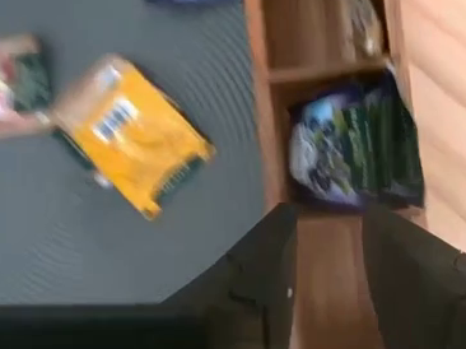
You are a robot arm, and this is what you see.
Suppose I rotate this shot 90° counterclockwise to make it portrait. Will the dark blue-green packet seen at x=355, y=150 sit higher or lower in the frame than the yellow packet seen at x=131, y=134?
=> higher
If a divider were set up midway between the yellow packet seen at x=131, y=134 and the paler packet seen at x=362, y=13, which compartment would the yellow packet seen at x=131, y=134 end up in, from the camera's view: left or right?
=> left
If the photo is revealed on screen with a downward wipe, which of the yellow packet seen at x=131, y=134 or the paler packet seen at x=362, y=13 shows up first?
=> the paler packet
